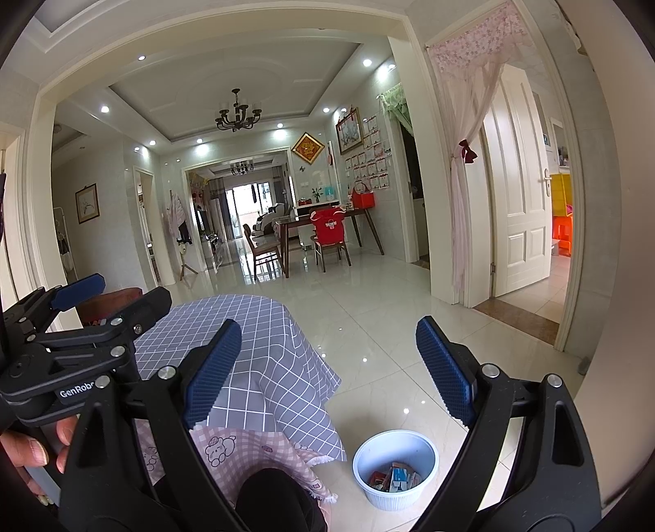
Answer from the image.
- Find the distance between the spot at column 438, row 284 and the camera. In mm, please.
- 1891 millimetres
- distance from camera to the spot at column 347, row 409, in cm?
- 104.0 centimetres
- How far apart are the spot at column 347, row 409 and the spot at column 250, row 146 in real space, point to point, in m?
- 4.780 metres
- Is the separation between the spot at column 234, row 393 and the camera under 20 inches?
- Yes
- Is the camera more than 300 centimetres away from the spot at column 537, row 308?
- No
